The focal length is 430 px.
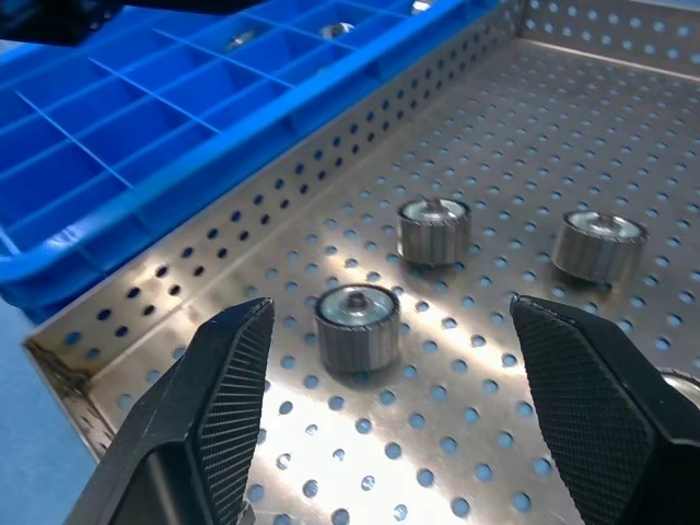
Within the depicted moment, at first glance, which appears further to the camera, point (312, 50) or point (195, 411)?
point (312, 50)

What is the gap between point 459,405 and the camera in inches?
7.20

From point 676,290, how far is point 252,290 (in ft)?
0.70

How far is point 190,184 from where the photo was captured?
0.21 meters

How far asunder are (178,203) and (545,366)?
0.597ft

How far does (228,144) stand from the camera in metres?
0.22

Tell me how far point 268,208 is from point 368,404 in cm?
12.0

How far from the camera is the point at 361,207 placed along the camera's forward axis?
0.873 feet

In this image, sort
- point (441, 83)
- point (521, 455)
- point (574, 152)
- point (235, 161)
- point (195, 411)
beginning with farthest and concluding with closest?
point (441, 83) → point (574, 152) → point (235, 161) → point (521, 455) → point (195, 411)

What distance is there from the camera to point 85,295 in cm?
18.3

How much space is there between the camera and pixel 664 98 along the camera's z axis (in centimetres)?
30.7

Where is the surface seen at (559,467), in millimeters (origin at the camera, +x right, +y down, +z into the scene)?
(41, 39, 81)

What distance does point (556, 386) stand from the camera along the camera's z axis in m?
0.08

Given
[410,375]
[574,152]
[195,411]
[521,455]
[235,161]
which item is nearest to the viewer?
[195,411]

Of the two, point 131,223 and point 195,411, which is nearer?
point 195,411

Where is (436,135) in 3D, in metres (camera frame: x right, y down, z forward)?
(0.066, -0.089, 0.305)

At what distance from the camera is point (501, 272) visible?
0.23 m

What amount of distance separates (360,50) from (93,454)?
25.2cm

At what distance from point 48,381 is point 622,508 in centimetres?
18.3

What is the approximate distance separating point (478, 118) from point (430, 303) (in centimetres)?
16.8

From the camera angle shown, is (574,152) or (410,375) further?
(574,152)

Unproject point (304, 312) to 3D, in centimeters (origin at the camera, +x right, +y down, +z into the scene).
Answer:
(-2.0, 2.6, 22.1)

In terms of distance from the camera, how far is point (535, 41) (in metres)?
0.38
